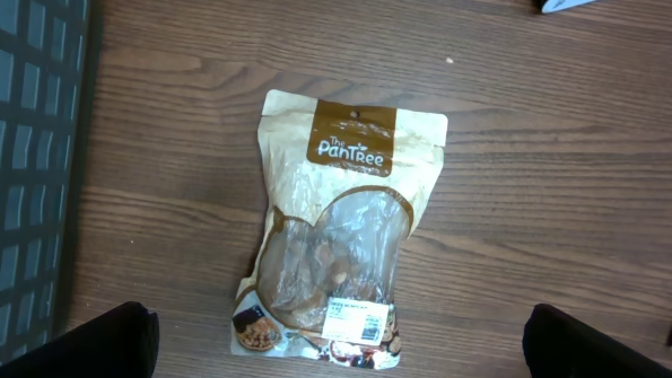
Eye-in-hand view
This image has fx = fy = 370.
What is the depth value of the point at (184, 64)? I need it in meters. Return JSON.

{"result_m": 0.318}

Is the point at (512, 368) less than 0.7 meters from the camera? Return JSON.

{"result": true}

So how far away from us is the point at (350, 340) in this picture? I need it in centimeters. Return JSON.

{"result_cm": 29.7}

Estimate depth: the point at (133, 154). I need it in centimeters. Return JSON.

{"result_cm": 31.5}

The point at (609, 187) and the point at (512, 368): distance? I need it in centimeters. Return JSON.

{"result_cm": 19.4}

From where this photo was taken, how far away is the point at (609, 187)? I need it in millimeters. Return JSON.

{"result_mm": 348}

